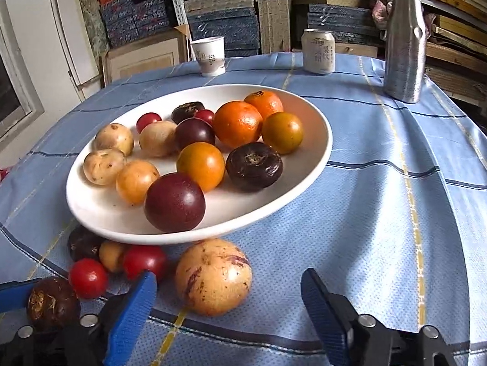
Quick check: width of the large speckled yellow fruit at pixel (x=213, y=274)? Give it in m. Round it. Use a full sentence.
The breadth of the large speckled yellow fruit at pixel (x=213, y=274) is about 0.04 metres.

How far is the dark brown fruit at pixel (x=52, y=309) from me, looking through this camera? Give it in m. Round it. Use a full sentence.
The distance from the camera to the dark brown fruit at pixel (x=52, y=309) is 0.10 metres.

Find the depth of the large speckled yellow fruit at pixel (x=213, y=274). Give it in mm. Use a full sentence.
Relative to the camera, the large speckled yellow fruit at pixel (x=213, y=274) sits at a depth of 120 millimetres.

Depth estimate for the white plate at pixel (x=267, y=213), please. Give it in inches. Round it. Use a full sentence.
The z-distance from the camera to the white plate at pixel (x=267, y=213) is 5 inches.

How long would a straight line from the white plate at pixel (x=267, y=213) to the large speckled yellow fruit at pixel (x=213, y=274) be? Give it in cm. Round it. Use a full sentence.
Measured point to point, the white plate at pixel (x=267, y=213) and the large speckled yellow fruit at pixel (x=213, y=274) are 4 centimetres apart.

